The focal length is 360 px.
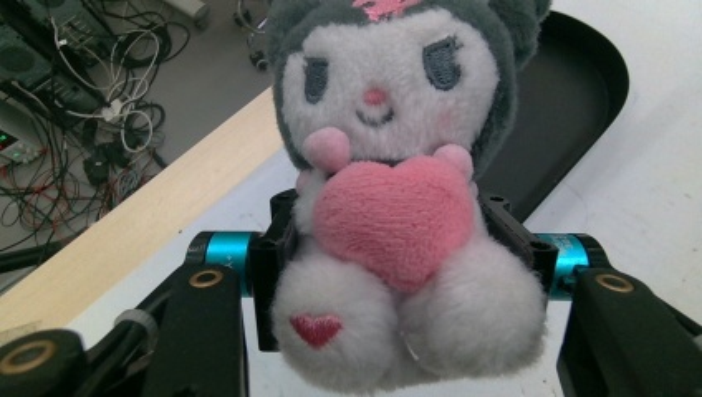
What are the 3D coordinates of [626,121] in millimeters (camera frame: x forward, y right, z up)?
(321, 250, 69)

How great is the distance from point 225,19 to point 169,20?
229 millimetres

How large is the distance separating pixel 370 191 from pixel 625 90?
0.35 m

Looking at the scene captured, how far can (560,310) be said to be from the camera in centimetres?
26.6

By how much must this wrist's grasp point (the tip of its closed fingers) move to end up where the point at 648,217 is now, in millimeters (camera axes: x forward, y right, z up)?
(173, 229, -9)

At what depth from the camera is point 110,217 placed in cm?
35.9

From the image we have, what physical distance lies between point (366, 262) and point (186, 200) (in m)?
0.33

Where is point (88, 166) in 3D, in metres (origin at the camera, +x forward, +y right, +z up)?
(1.137, -0.834, 0.100)

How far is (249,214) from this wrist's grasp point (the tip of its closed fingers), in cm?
23.4

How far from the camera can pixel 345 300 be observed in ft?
0.21

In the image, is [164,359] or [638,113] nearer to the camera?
[164,359]

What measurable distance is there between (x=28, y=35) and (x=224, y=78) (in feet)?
1.72

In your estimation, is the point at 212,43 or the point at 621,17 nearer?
the point at 621,17

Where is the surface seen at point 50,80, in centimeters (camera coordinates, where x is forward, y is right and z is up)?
(108.3, -91.0, 35.8)

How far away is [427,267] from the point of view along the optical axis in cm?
6.5

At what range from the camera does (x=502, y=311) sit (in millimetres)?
60

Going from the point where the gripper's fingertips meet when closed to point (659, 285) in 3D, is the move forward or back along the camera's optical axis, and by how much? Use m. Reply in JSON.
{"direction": "forward", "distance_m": 0.152}

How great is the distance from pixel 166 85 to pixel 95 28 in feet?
1.00

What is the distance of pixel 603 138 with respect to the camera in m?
0.32

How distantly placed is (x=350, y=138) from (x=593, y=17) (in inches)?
16.86

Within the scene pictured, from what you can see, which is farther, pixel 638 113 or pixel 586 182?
pixel 638 113

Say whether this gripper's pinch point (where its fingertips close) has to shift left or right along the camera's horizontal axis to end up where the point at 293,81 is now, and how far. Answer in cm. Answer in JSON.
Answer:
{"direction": "left", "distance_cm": 2.3}

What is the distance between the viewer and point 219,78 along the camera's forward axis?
124.1cm

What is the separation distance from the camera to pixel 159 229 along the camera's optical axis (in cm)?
34.6

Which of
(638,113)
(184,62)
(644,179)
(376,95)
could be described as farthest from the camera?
(184,62)

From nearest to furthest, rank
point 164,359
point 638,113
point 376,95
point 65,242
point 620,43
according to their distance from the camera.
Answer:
point 164,359, point 376,95, point 638,113, point 620,43, point 65,242

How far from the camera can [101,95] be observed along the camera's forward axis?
48.10 inches
